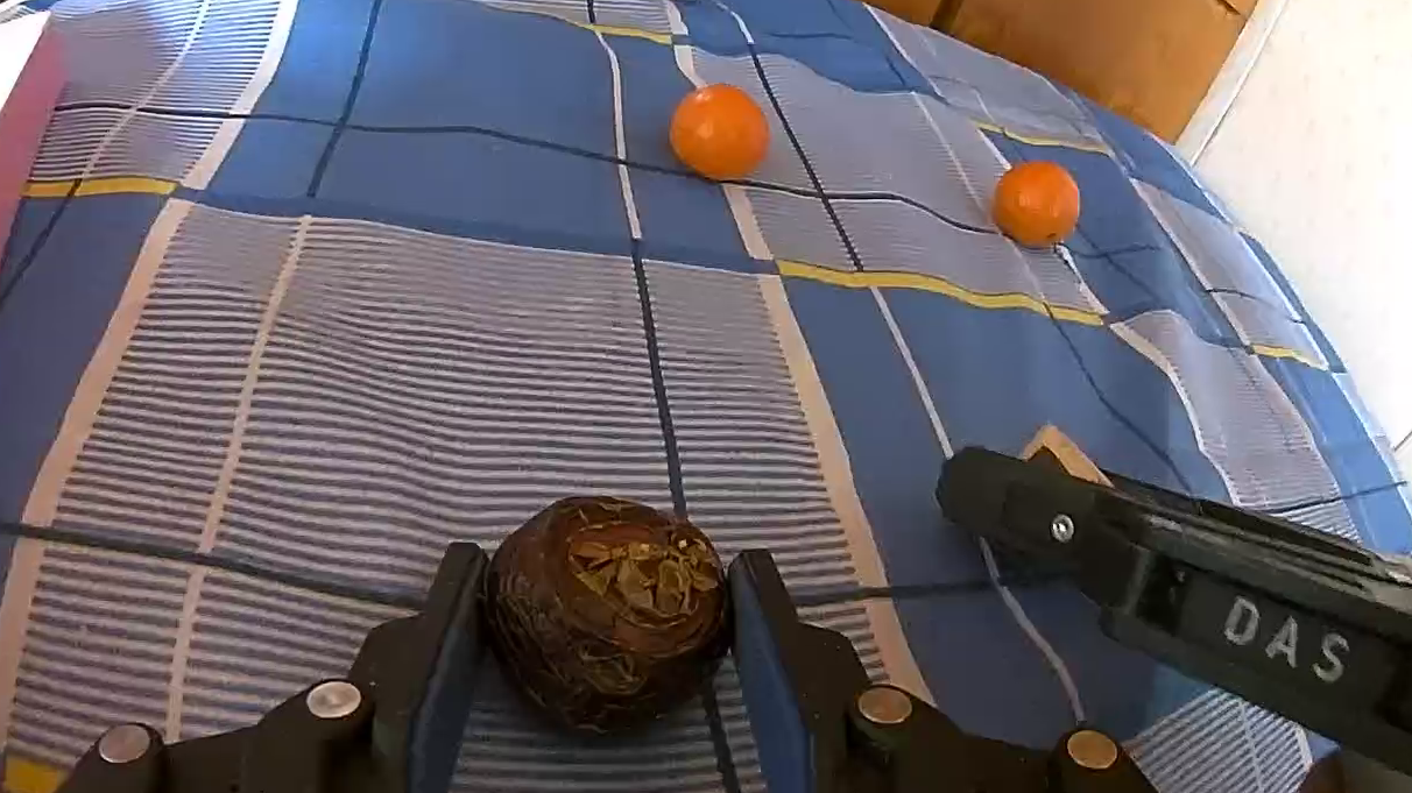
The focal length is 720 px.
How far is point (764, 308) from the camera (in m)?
0.198
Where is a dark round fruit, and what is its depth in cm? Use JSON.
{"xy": [601, 597], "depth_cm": 10.3}
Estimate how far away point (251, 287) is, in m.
0.158
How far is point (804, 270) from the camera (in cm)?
21.5
